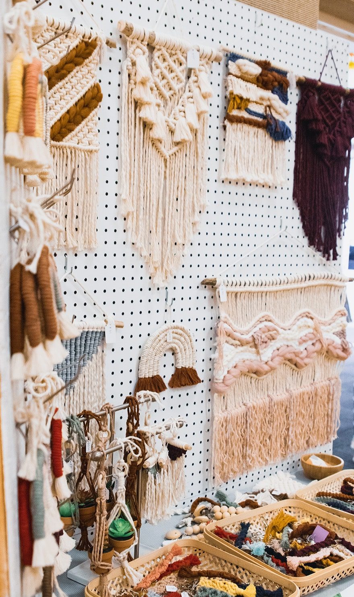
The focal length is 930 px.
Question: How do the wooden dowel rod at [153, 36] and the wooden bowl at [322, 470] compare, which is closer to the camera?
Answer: the wooden dowel rod

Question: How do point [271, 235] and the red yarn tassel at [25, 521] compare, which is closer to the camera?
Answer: the red yarn tassel at [25, 521]

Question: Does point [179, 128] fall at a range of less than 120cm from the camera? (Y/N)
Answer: N

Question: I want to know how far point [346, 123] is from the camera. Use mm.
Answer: 3108mm

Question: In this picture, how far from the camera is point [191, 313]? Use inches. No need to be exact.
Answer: 106in

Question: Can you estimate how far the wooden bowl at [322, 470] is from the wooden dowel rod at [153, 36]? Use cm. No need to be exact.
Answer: 148cm

